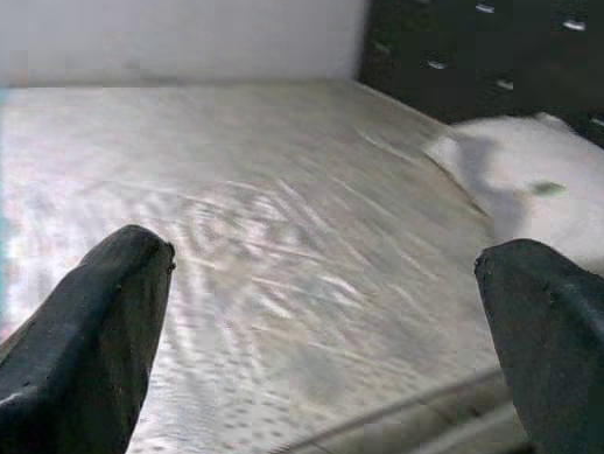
Pixel x=450, y=216 is more remote from the camera than pixel x=148, y=232 by 34 inches.
The z-distance from the camera to pixel x=185, y=244 is 30 inches.
From pixel x=559, y=395 to pixel x=374, y=375 it is 21 inches.
As far as I can tell, pixel x=493, y=426 is 24 inches from the camera.
The vector from pixel x=185, y=244 to pixel x=493, y=426 has a length of 20 inches.
From where the picture was taken, pixel x=265, y=266 is about 29 inches away.
The z-distance from the camera to pixel x=374, y=375 is 23 inches.
